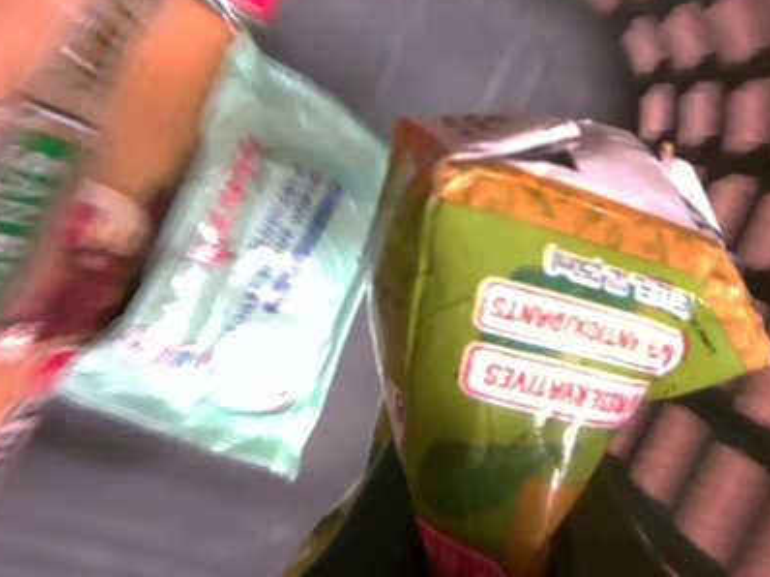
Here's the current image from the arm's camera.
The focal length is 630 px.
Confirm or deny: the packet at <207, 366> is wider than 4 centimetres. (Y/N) Y.
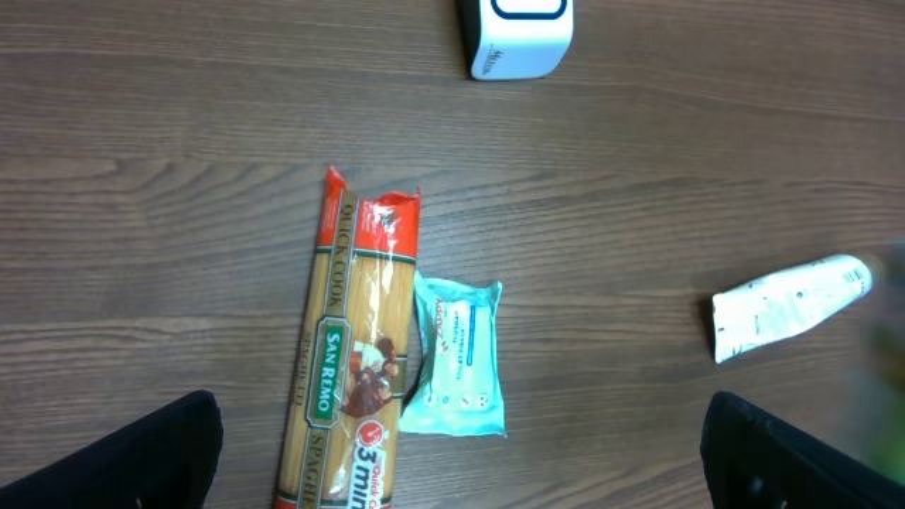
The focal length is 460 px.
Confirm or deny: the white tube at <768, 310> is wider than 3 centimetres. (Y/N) Y.
